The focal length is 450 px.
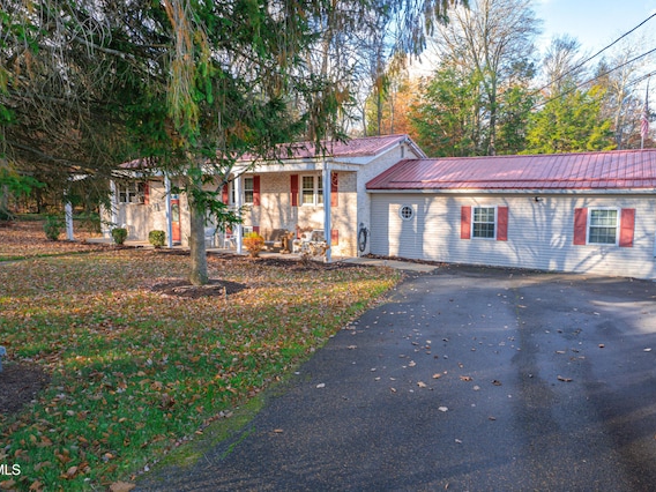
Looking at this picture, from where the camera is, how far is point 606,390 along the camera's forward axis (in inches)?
203

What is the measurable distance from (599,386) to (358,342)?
10.3 ft

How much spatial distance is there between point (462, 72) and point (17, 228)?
28421mm

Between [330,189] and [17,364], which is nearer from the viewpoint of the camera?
[17,364]

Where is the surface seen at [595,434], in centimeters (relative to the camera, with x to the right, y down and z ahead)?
(245, 173, 414)

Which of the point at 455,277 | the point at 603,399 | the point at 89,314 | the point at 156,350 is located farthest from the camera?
the point at 455,277

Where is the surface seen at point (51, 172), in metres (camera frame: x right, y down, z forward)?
(-3.75, -0.99, 5.99)

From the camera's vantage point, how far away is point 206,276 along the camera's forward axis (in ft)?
34.0

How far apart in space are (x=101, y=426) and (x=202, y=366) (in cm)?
161

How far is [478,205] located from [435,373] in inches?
419

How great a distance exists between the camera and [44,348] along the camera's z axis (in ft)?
19.0

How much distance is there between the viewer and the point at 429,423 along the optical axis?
14.2ft

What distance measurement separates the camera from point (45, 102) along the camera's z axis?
4970mm

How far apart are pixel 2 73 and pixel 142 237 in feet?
64.1

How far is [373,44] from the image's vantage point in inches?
245

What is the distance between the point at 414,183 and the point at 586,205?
5.35 meters

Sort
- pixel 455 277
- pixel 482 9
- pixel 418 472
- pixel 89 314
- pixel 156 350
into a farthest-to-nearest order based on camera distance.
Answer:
pixel 482 9 → pixel 455 277 → pixel 89 314 → pixel 156 350 → pixel 418 472

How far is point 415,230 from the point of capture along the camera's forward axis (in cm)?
1620

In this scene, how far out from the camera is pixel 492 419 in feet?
14.4

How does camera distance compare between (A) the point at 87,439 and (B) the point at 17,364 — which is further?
(B) the point at 17,364

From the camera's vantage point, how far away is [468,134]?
27.7 metres

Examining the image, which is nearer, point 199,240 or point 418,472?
point 418,472

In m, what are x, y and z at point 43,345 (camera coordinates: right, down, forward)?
(-3.80, 1.33, 5.90)
